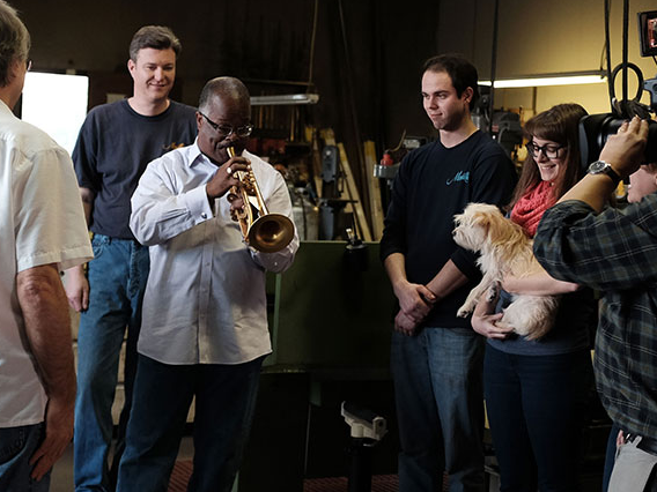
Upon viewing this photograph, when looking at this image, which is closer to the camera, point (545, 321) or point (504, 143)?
point (545, 321)

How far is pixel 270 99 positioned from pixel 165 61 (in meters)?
2.29

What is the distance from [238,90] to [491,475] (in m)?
1.72

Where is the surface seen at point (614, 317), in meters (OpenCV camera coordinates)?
(0.60, 0.15, 2.23)

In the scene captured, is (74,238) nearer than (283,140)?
Yes

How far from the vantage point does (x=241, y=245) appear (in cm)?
337

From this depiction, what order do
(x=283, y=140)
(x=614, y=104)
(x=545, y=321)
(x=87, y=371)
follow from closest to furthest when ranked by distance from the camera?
(x=614, y=104) < (x=545, y=321) < (x=87, y=371) < (x=283, y=140)

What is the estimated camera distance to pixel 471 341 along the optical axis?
3.52 metres

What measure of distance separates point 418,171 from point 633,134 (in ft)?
4.70

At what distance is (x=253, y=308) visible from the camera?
11.2 ft

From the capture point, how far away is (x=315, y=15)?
8465 mm

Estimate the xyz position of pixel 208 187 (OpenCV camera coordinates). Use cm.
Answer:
(-37, -18, 318)

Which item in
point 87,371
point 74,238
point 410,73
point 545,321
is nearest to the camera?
point 74,238

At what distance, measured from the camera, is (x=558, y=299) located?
10.6ft

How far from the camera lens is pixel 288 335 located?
4055mm

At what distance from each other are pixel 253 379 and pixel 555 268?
142 cm

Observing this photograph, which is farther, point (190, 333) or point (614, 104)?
point (190, 333)

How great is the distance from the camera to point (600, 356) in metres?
2.28

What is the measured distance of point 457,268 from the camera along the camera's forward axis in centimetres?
348

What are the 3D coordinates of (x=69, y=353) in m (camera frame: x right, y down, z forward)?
(-0.55, 0.23, 2.16)

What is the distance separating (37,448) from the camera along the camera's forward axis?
218cm

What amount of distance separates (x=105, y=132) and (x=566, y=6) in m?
4.93

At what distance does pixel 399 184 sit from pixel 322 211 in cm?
109
